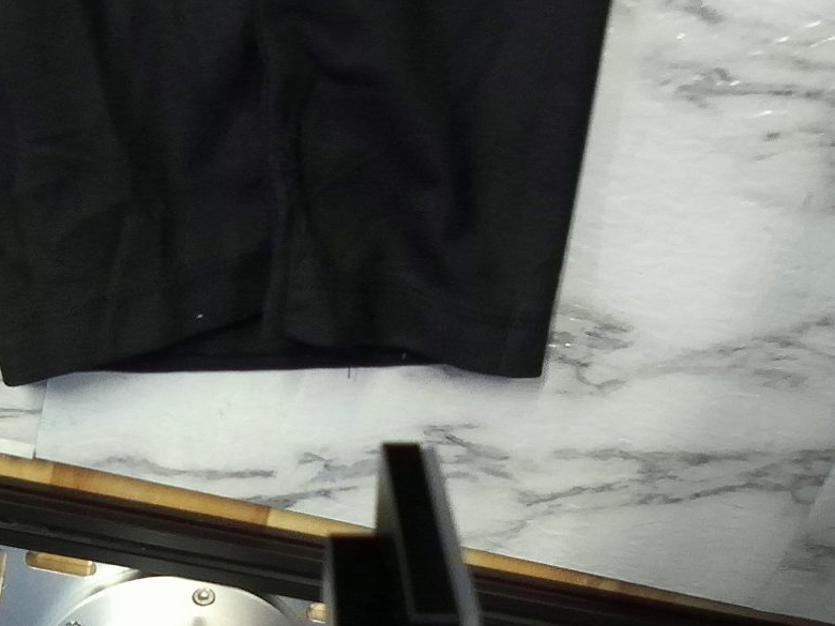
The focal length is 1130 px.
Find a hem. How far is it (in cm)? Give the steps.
Position in the image: (261, 340)
Endpoints: (3, 329), (548, 321)
Apparent span = √((548 − 3)² + (329 − 321)²) = 545 px
Real span ≈ 19.4 cm
Depth = focal length × real span / apparent span = 1130 × 19.4 / 545 = 40.2 cm
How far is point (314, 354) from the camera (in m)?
0.42
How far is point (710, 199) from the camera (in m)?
0.40
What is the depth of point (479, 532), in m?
0.46
